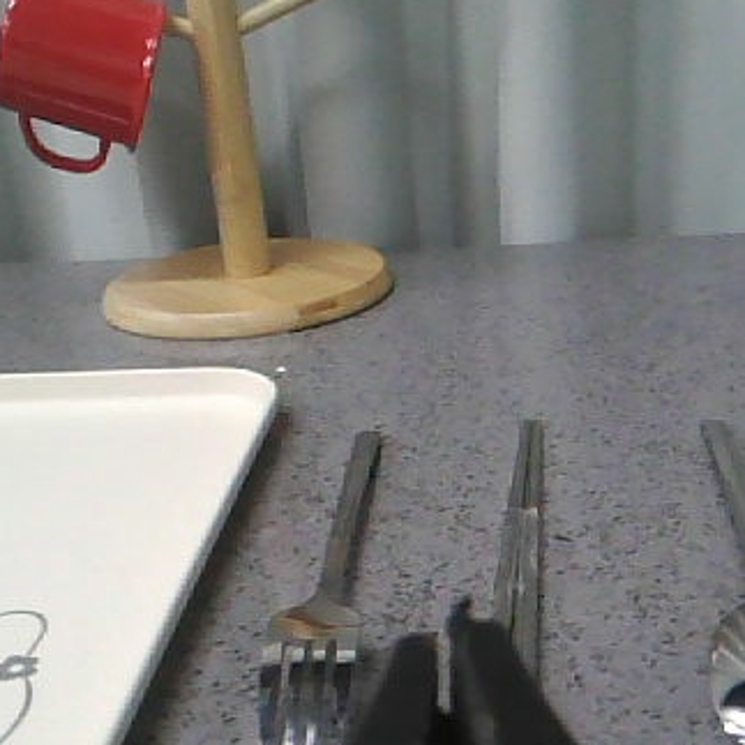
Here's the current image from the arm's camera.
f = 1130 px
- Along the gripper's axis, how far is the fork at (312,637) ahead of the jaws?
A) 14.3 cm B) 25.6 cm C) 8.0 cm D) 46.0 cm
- A)
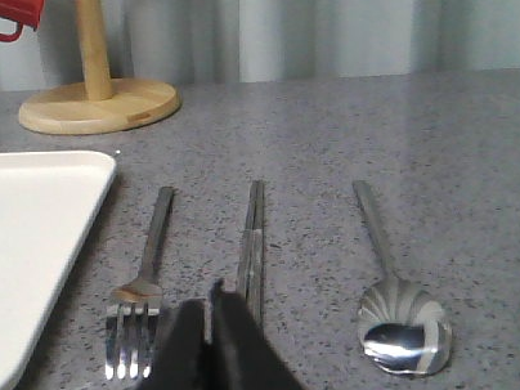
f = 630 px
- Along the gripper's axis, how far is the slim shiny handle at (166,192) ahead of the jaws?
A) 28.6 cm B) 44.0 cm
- A)
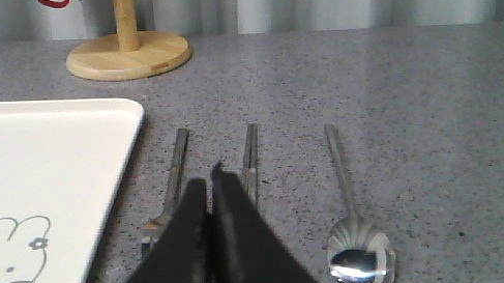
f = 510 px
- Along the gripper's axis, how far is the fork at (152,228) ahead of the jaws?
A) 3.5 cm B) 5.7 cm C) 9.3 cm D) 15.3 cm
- D)
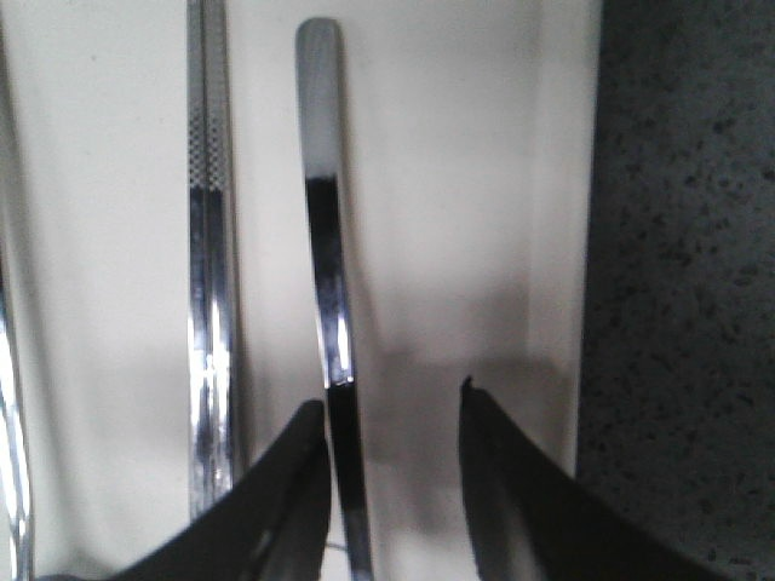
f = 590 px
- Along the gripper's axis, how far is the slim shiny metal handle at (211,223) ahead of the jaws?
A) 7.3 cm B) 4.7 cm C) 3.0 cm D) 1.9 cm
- C)
